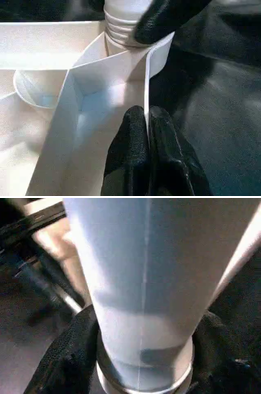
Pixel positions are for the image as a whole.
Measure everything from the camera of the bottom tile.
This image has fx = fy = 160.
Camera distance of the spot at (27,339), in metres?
0.185 m.
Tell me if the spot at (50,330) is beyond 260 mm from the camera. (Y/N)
N
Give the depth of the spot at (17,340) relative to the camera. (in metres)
The depth is 0.185 m.
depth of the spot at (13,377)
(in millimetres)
157 mm, roughly.
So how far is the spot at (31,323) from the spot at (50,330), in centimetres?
Roughly 2.9 cm in a straight line.
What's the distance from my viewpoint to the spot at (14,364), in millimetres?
166 mm.
